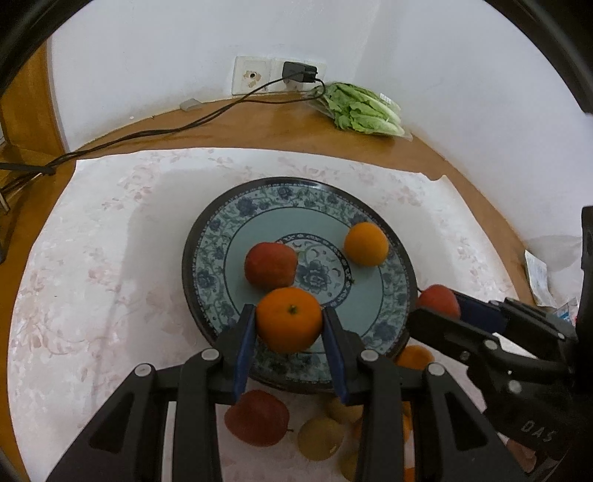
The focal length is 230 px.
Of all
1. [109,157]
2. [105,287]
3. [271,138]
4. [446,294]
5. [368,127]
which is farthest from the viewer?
[368,127]

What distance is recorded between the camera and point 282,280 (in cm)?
13.6

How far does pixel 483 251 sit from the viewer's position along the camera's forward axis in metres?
0.244

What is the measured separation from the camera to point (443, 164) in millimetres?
438

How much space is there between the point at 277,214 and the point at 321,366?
12.4cm

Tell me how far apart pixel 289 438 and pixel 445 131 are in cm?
68.8

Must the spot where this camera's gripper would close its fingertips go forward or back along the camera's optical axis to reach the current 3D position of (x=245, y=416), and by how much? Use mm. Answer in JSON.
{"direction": "back", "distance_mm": 45}

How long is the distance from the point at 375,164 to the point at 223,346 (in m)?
0.333

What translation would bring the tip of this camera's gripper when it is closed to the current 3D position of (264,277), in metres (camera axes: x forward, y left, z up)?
(0.004, 0.013, 0.021)

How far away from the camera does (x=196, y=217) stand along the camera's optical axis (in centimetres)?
17.8

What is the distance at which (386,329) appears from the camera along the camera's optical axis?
0.478 feet

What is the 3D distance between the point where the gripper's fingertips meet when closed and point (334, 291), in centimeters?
4.7

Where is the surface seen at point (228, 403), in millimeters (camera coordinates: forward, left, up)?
(66, 21, -53)

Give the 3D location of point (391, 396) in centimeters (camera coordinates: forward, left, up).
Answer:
(5.5, -3.2, -4.4)

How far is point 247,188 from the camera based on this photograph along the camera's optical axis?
0.184 metres

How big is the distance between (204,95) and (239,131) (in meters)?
0.156

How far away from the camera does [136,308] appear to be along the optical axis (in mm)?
125

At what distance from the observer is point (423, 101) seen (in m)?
0.433

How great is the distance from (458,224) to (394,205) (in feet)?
0.412

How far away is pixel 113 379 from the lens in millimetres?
94

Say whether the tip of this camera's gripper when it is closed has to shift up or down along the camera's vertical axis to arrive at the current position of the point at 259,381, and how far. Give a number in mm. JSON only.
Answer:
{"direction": "down", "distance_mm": 31}

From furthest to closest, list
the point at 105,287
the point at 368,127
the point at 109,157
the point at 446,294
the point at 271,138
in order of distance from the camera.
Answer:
1. the point at 368,127
2. the point at 271,138
3. the point at 109,157
4. the point at 105,287
5. the point at 446,294

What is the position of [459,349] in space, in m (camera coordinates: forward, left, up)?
(0.076, -0.079, -0.044)

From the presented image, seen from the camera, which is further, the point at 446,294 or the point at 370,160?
the point at 370,160

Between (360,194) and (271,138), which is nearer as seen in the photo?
(360,194)

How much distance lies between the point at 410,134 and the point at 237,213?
403 millimetres

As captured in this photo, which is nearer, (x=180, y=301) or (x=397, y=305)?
(x=180, y=301)
